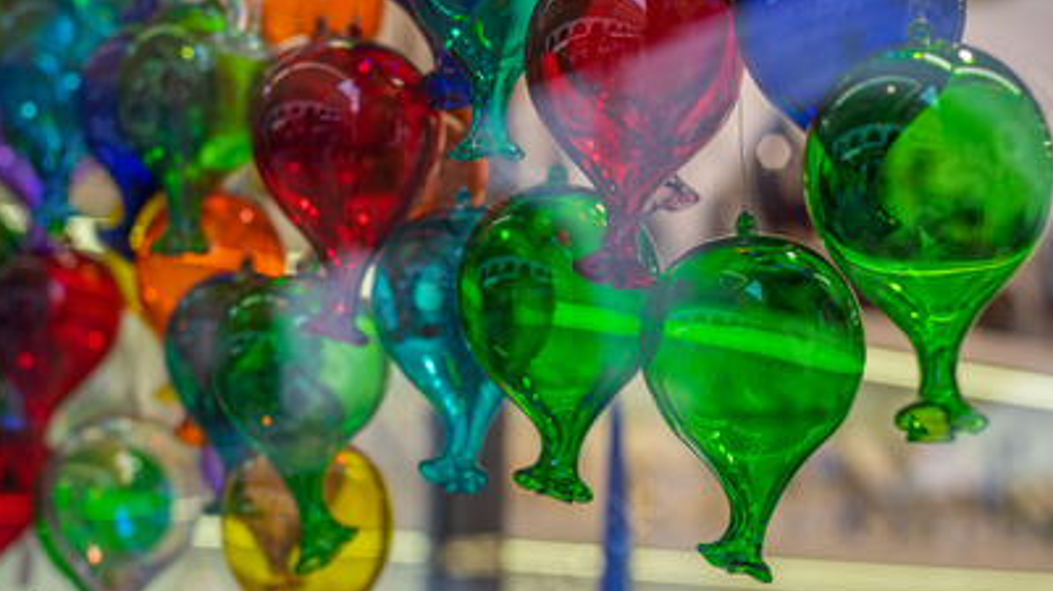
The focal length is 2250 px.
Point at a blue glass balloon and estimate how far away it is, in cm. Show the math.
Position in the image: (437, 340)
Opposite edges: (416, 219), (466, 492)
Size in the image = sqrt((466 - 416)^2 + (492 - 219)^2) = 278 px
Real size ≈ 11.7 cm
Depth = focal length * real size / size in the image = 2250 * 11.7 / 278 = 94.7 cm
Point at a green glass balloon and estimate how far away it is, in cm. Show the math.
Position in the image: (928, 198)
Opposite edges: (923, 30), (938, 439)
Size in the image = sqrt((938 - 923)^2 + (439 - 30)^2) = 409 px
Real size ≈ 14.3 cm
Depth = focal length * real size / size in the image = 2250 * 14.3 / 409 = 78.7 cm
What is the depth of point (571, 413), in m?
0.873
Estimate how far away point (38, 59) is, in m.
1.178
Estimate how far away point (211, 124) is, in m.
1.059
